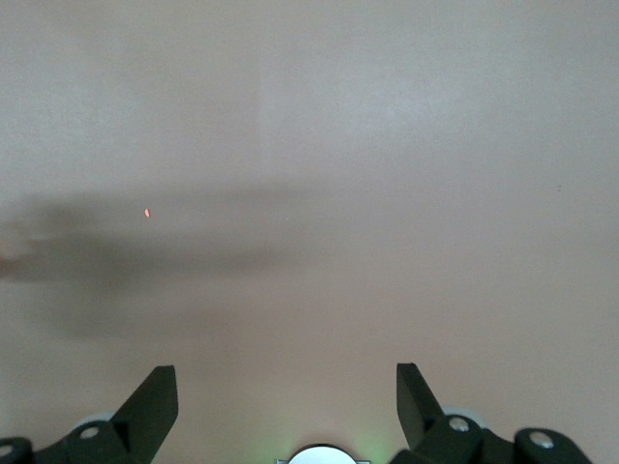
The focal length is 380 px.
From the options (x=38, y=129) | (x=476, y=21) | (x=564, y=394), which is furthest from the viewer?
(x=564, y=394)

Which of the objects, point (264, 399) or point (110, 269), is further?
point (264, 399)

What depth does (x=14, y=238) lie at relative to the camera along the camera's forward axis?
648 mm

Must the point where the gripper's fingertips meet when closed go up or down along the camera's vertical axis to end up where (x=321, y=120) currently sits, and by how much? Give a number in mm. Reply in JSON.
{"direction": "up", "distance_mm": 235}

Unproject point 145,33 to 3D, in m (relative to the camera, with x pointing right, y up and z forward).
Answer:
(-0.250, 0.301, 0.556)

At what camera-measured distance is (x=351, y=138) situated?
58.3 centimetres

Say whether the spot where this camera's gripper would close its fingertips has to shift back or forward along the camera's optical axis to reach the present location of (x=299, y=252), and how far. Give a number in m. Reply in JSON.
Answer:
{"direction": "forward", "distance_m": 0.470}

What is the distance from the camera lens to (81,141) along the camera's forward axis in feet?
1.97

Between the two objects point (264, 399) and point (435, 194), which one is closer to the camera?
point (435, 194)

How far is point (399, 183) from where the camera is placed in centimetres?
59.7

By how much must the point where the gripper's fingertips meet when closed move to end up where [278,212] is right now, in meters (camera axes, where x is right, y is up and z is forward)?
(-0.045, 0.095, 0.454)

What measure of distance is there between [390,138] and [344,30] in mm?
171

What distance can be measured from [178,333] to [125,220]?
8.72 inches

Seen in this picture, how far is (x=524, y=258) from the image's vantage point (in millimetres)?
619

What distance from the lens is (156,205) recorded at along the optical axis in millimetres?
623

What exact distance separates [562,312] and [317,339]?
0.43 m

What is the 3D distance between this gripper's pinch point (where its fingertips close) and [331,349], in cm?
53.7

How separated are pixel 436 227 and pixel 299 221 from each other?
0.23m

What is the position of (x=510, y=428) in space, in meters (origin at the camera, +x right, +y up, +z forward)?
(0.377, -0.371, 0.704)

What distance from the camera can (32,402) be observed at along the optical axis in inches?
28.94

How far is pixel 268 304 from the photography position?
2.163 ft

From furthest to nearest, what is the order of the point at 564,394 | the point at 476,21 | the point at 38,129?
the point at 564,394
the point at 38,129
the point at 476,21

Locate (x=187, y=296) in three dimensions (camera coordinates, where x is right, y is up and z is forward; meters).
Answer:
(-0.221, -0.111, 0.663)

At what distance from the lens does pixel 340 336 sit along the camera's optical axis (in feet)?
2.20

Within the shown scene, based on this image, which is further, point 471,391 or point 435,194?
point 471,391

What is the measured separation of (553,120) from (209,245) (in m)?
0.58

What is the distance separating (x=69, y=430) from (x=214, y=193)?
585mm
